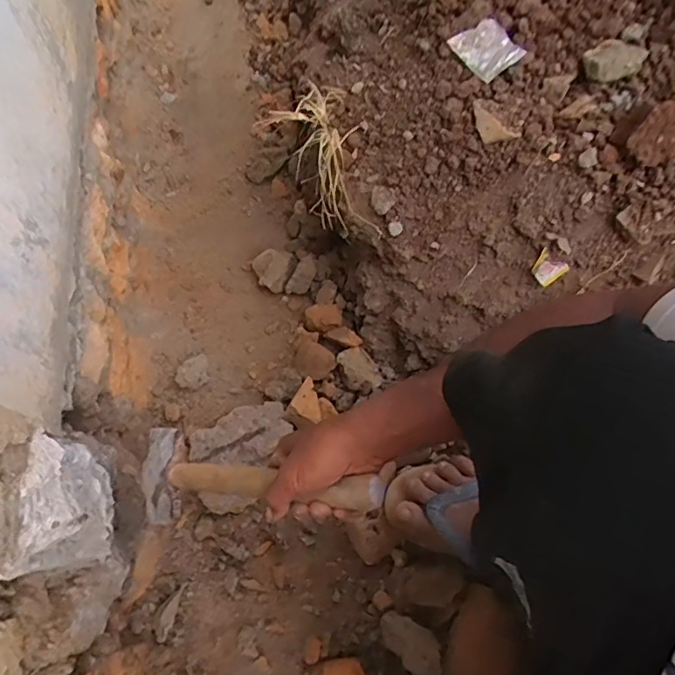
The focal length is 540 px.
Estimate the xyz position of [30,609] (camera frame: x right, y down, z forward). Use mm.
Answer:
(-270, 239, 475)

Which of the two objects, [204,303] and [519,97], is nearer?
[519,97]

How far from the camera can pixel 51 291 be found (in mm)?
534

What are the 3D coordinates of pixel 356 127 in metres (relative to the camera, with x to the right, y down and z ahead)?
(0.025, -0.268, 0.687)

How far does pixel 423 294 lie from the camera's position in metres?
0.689

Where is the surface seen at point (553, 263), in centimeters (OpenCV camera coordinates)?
(24.3, -8.4, 60.4)

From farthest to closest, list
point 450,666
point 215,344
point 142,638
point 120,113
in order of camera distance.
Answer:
point 120,113, point 215,344, point 142,638, point 450,666

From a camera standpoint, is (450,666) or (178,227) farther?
(178,227)

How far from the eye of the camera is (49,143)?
1.847 feet

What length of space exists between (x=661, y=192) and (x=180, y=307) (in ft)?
2.111

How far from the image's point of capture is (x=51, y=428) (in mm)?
501

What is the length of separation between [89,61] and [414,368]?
60.9 cm

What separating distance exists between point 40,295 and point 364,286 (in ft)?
1.316

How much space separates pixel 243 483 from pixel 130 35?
90.6 centimetres

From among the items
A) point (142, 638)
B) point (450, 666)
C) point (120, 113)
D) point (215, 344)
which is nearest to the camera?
point (450, 666)

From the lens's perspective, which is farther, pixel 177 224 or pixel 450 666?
pixel 177 224

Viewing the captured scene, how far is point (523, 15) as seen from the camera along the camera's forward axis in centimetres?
66.0

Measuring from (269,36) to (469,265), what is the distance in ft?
2.321

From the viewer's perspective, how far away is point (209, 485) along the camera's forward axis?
1.845 ft

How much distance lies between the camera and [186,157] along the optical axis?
93.3cm

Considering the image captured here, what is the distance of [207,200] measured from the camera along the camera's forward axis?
903 mm

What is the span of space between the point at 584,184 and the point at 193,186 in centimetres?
61.9

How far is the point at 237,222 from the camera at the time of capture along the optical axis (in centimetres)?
89.2
